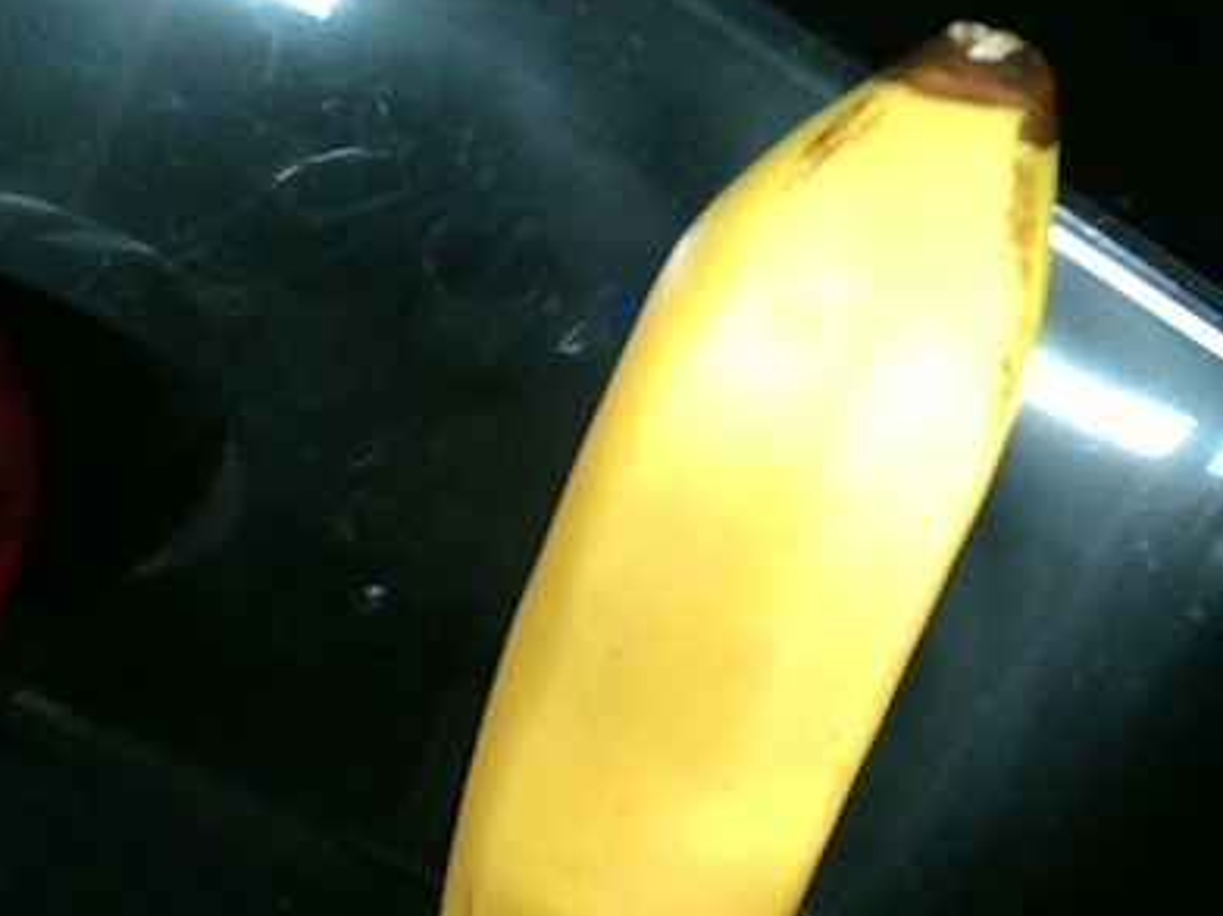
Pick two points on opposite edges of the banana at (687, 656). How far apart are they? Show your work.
Physical size ≈ 3.7 cm
Edge pixels: (523, 601), (881, 722)
Size in pixels = √((881 − 523)² + (722 − 601)²) = 378 px
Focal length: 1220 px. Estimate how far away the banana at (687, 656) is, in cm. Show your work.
Depth = focal length × physical size / size in pixels = 1220 × 3.7 / 378 = 11.9 cm
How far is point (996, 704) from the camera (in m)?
0.199
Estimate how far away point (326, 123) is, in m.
0.177
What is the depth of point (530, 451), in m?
0.188
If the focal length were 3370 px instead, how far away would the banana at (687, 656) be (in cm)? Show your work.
Depth = focal length × physical size / size in pixels = 3370 × 3.7 / 378 = 33.0 cm
